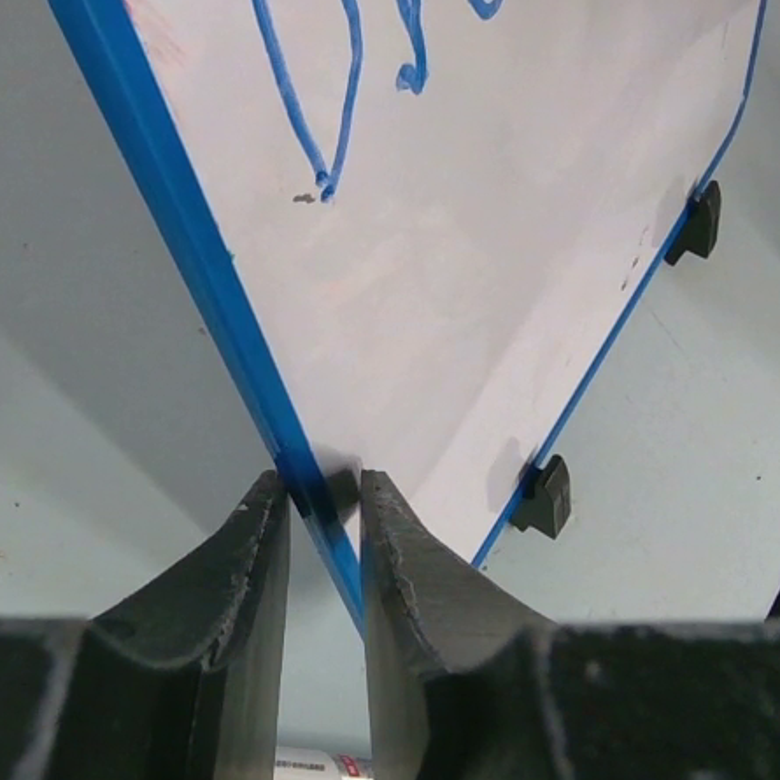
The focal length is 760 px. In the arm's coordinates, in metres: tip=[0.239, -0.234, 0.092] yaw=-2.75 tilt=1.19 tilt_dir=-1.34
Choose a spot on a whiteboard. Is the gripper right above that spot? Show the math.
Whiteboard: at (419, 146)
Going straight down, the gripper lands at: (326, 490)
Offset right in the image ≈ 0.004 m
Offset up in the image ≈ 0.058 m
Image right, in the arm's axes = (cos(yaw), sin(yaw)) = (cos(-2.75), sin(-2.75)) = (-0.924, -0.382)
Image up, in the arm's axes = (-sin(yaw), cos(yaw)) = (0.382, -0.924)
Move = offset right · image right + offset up · image up = 0.004 · (-0.924, -0.382) + 0.058 · (0.382, -0.924) = (0.018, -0.055) m
Goal = tip + move = (0.239, -0.234) + (0.018, -0.055) = (0.257, -0.289) m
Length of the move = √(0.018² + (-0.055)²) = 0.058 m
Lined up (within 0.02 m)? 0.058 ≥ 0.02, so no
